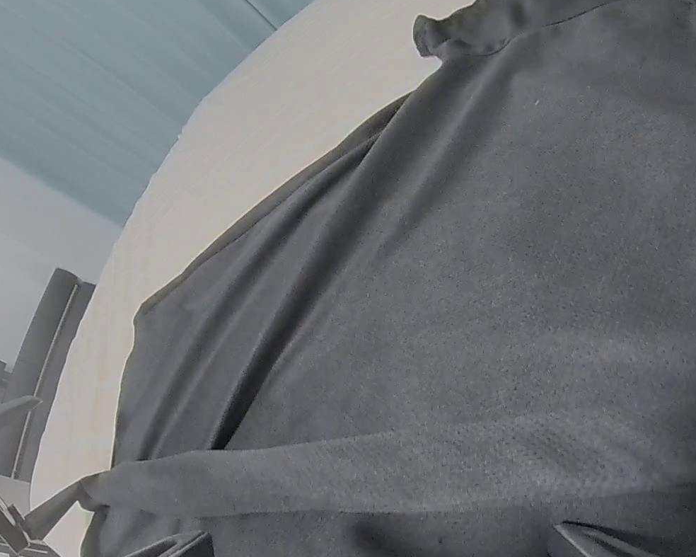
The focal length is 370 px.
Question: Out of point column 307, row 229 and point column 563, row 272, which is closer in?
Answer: point column 563, row 272

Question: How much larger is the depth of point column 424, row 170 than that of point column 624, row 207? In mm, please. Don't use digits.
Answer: eighty-four millimetres

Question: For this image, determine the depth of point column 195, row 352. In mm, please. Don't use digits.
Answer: two hundred forty-three millimetres

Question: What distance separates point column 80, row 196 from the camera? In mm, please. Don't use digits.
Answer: two thousand one hundred three millimetres

